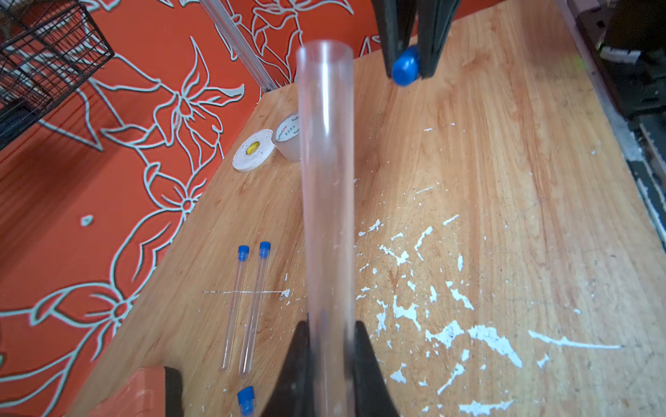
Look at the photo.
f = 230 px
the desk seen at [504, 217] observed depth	23.6 centimeters
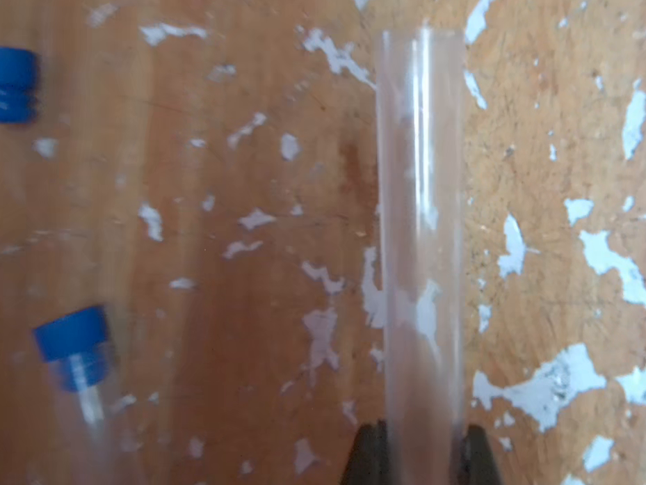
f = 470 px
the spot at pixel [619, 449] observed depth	10.4 centimeters
